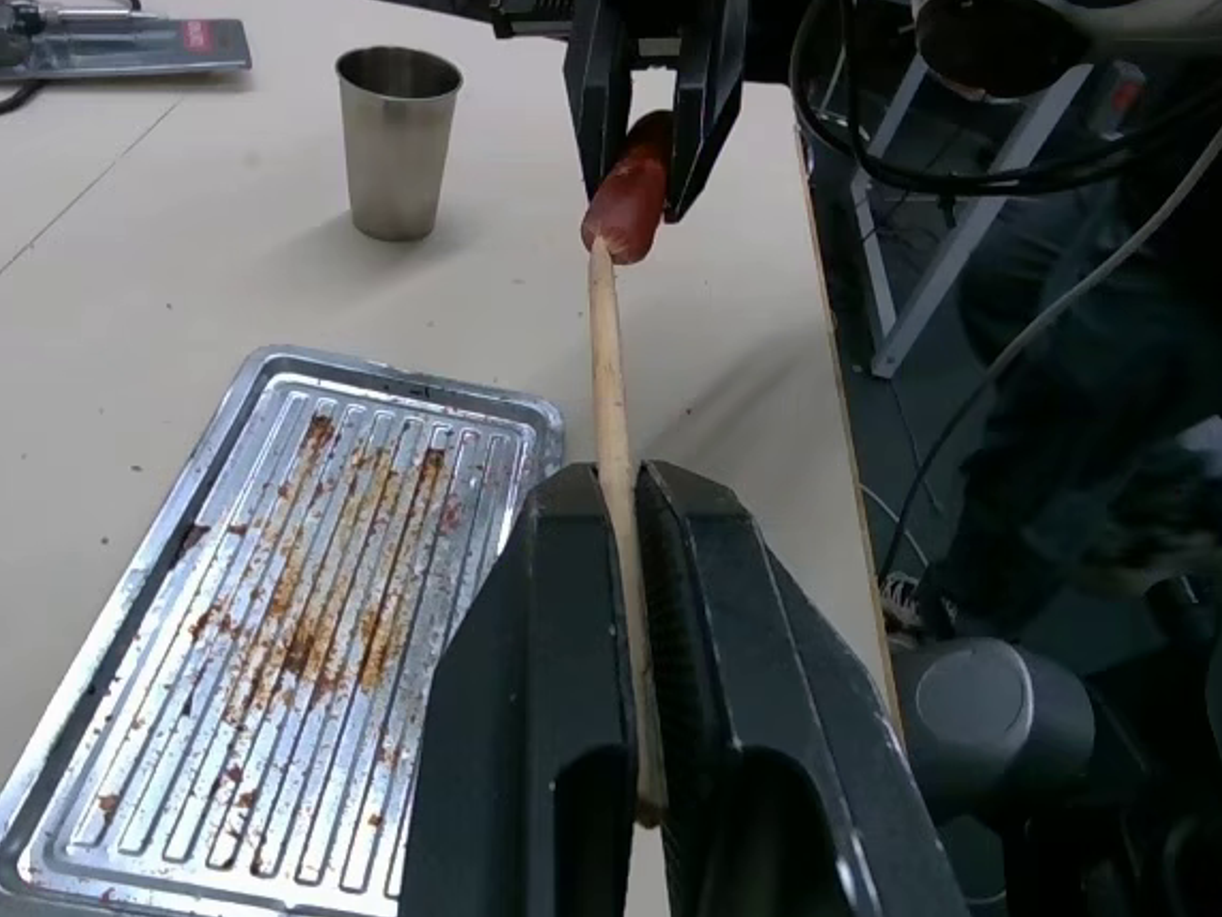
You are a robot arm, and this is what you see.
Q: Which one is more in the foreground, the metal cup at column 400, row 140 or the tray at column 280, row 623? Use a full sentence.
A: Between the metal cup at column 400, row 140 and the tray at column 280, row 623, the lens is nearest to the tray.
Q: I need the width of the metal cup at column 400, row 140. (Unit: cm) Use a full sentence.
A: To fit around the metal cup at column 400, row 140, the fingers should spread 5.1 centimetres.
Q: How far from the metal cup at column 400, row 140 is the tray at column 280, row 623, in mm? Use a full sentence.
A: The distance separating the tray at column 280, row 623 and the metal cup at column 400, row 140 is roughly 245 millimetres.
